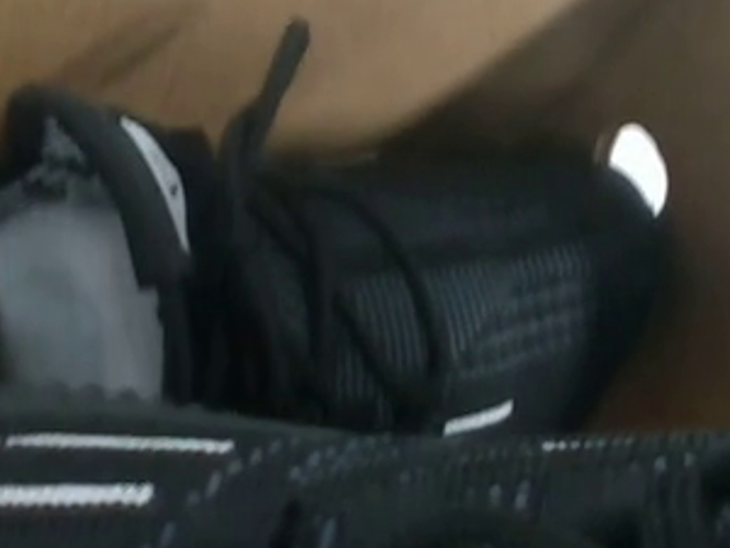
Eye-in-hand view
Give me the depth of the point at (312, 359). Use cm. 28.3 centimetres.
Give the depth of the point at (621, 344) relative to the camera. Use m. 0.360 metres.
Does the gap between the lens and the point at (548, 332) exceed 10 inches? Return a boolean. True
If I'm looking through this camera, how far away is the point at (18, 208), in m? 0.285 metres.
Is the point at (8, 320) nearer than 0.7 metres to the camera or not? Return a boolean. True
